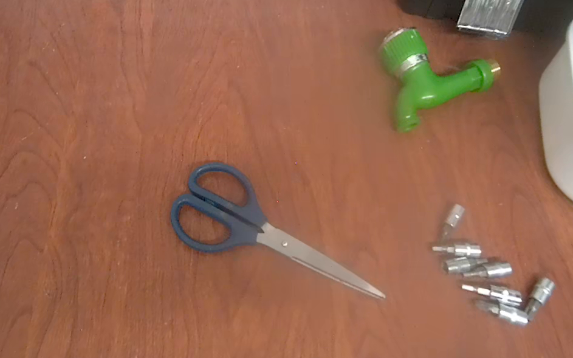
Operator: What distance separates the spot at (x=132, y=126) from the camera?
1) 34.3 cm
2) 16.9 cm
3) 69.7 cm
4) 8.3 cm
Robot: 1
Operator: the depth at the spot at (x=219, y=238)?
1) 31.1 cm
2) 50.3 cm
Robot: 1
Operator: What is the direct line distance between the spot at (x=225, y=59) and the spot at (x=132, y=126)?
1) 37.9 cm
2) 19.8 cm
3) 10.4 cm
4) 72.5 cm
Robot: 3
